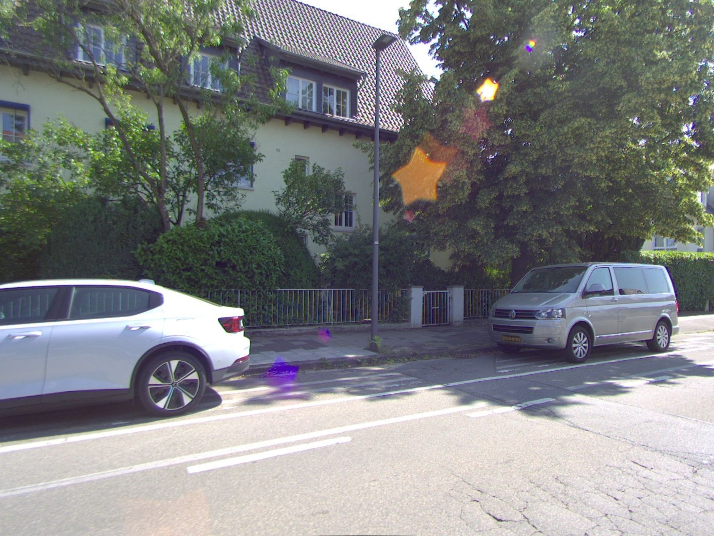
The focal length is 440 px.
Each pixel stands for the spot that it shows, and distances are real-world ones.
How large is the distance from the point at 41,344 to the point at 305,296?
7218 mm

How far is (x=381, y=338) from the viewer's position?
32.7 ft

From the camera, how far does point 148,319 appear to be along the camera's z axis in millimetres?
4870

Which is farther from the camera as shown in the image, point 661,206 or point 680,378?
point 661,206

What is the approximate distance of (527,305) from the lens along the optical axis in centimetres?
846

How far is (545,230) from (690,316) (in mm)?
11233

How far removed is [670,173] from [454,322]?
9.62 meters

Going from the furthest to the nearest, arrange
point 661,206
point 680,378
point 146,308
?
point 661,206 → point 680,378 → point 146,308

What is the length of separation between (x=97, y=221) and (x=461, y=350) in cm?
805

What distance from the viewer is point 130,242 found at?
9.30 meters

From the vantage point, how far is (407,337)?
10367mm

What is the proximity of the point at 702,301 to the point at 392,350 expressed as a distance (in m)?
20.9

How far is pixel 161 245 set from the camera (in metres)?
9.36

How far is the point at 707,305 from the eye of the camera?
21.9 m

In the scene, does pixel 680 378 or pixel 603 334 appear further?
pixel 603 334

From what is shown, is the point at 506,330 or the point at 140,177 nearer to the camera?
the point at 506,330

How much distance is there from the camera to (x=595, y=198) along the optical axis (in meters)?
13.4

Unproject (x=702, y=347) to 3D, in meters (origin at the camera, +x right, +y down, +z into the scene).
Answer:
(7.86, 1.73, 9.81)

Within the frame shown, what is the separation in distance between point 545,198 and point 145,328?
11.2 meters

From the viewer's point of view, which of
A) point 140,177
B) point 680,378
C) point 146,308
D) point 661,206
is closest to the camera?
point 146,308

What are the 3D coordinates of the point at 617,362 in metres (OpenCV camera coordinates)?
(4.81, 1.68, 7.99)

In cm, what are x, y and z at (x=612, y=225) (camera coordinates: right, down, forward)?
(987, -158, 1680)

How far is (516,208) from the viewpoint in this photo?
1251 cm
